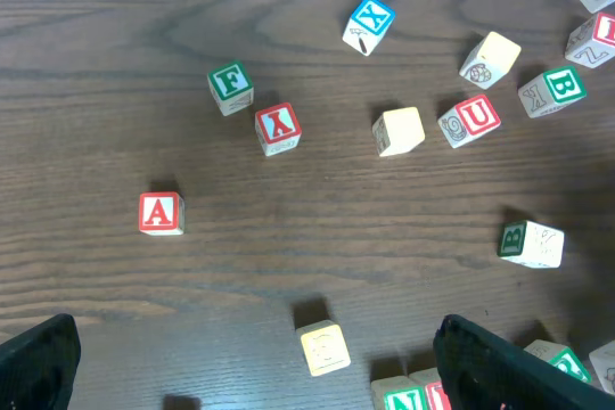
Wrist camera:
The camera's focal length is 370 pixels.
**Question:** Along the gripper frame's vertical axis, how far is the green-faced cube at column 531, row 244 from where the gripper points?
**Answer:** The TCP, moving up or down in the gripper's frame to center on the green-faced cube at column 531, row 244, needs to go 8.1 cm down.

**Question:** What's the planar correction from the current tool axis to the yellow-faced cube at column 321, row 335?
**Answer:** You'd move 5.0 cm to the right and 13.4 cm down.

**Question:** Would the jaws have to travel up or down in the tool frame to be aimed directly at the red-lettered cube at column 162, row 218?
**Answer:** It's down.

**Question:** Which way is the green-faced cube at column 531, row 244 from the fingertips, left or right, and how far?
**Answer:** Best guess: 21.7 cm to the right.

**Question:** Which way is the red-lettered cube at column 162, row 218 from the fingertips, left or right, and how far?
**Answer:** Best guess: 7.1 cm to the left.

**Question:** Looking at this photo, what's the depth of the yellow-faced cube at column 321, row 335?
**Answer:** About 27.2 cm.

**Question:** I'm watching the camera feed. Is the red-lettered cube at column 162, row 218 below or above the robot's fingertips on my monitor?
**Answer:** The red-lettered cube at column 162, row 218 appears above the robot's fingertips in the photo.

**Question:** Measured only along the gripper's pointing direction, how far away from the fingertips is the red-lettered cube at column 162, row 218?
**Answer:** I'd say 18.2 cm.

